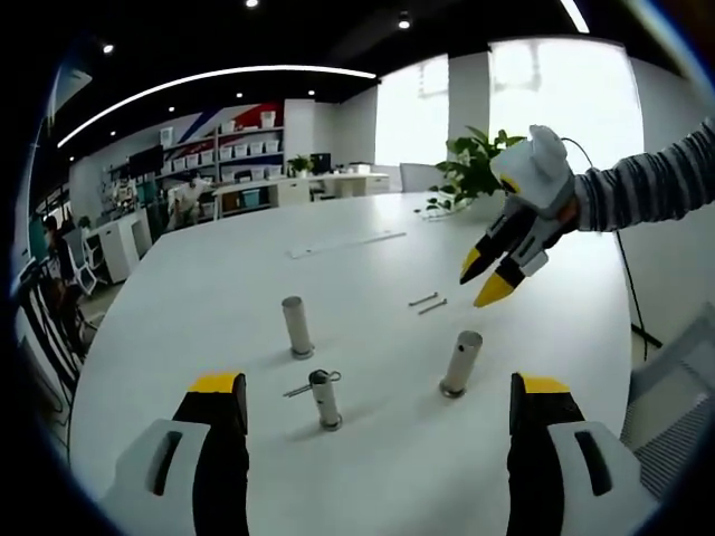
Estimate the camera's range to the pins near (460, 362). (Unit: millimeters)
164 millimeters
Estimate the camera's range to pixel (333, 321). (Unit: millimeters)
281 millimeters
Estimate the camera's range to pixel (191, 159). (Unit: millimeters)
3336 millimeters
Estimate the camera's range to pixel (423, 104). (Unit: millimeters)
3011 millimeters
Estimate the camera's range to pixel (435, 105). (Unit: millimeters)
2840 millimeters
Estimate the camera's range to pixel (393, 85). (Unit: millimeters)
3404 millimeters
